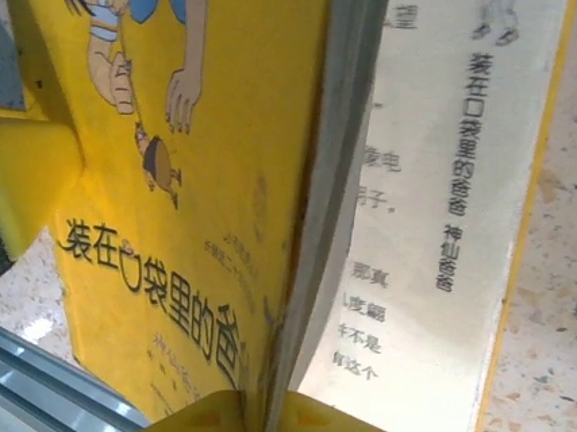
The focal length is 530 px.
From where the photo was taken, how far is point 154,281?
5.36 inches

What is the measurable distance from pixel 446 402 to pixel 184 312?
0.07 m

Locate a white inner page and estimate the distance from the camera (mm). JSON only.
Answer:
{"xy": [456, 168], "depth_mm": 106}

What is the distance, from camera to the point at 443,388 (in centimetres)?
12.4

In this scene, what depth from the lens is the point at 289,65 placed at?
8.0 centimetres

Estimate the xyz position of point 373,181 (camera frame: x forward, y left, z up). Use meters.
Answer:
(0.116, -0.018, 0.007)

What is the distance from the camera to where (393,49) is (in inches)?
4.10

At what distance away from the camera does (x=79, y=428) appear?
9.61 inches

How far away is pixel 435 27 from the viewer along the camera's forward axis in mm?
99

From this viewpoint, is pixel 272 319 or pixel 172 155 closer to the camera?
pixel 272 319

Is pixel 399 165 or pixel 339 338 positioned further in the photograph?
pixel 339 338

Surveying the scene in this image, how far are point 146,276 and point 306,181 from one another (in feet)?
0.24

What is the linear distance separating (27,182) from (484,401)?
4.71 inches

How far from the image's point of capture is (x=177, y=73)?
105 millimetres

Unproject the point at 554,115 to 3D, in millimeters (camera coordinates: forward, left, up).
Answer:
(93, -45, 17)

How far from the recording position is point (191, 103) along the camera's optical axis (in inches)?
4.05

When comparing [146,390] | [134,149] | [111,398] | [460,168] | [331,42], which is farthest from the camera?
[111,398]

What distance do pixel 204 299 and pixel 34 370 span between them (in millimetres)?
183
